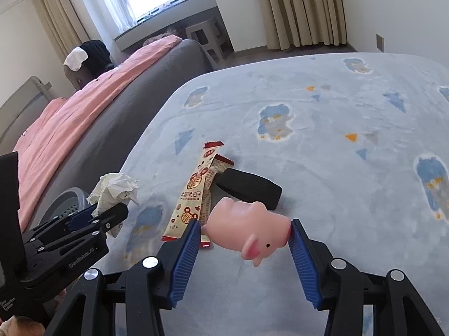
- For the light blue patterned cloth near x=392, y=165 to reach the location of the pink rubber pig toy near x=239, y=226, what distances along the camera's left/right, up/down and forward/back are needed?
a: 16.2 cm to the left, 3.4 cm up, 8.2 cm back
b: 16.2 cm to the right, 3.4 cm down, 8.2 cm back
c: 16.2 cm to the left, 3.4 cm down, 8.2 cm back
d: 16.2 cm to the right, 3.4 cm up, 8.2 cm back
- c
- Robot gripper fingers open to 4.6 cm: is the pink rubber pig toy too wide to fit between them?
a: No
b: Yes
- a
